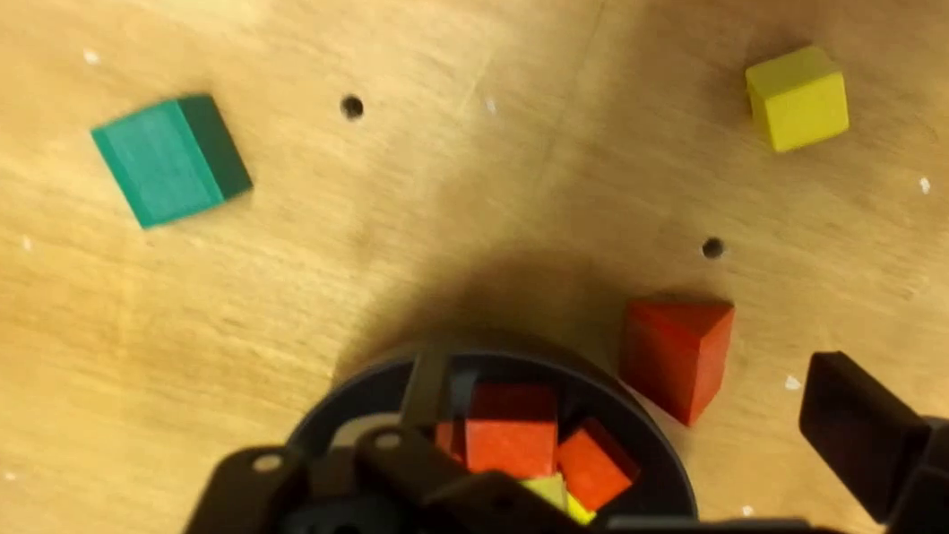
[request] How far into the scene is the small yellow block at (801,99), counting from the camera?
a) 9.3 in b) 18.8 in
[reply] a) 9.3 in
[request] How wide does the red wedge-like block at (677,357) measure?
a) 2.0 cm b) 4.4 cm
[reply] b) 4.4 cm
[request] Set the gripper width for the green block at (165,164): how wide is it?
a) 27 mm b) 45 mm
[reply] b) 45 mm
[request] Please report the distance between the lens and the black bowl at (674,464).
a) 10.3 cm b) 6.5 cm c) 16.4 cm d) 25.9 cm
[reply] d) 25.9 cm
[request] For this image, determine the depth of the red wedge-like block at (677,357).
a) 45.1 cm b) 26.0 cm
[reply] b) 26.0 cm
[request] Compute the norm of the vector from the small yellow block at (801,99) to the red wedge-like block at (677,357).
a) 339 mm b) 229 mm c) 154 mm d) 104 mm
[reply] d) 104 mm
